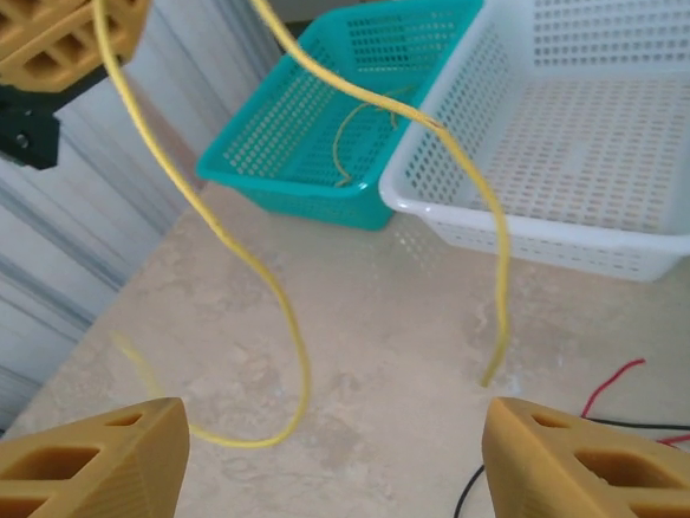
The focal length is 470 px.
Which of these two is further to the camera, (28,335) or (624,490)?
(28,335)

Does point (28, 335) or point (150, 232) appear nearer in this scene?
point (28, 335)

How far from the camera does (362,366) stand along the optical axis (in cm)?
44.8

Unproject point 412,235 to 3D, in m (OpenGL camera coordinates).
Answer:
(0.075, 0.026, -0.519)

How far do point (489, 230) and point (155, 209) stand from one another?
0.578 metres

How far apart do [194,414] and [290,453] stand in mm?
126

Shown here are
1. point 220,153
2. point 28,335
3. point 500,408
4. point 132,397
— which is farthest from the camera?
point 28,335

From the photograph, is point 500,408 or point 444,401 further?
point 444,401

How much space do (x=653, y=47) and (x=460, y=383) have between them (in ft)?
1.387

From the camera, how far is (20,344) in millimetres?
631

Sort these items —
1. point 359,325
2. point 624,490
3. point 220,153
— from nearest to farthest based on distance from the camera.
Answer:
point 624,490, point 359,325, point 220,153

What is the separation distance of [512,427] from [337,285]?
437 millimetres

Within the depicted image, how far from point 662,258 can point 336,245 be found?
0.322m

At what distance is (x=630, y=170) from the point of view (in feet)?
1.496

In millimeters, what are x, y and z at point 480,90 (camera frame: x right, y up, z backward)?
(155, 193, -534)

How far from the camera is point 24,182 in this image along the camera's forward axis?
59.2cm

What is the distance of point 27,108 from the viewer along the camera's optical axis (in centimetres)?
16.7

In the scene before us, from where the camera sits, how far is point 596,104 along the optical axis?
52.1cm

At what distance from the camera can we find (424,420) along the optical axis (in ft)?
1.300

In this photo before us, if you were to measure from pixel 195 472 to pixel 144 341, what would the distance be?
0.201 meters

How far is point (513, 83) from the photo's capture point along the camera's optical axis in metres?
0.580

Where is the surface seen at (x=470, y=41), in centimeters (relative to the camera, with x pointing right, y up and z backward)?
(14.1, 24.3, -51.9)

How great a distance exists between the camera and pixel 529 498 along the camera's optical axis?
7.6cm
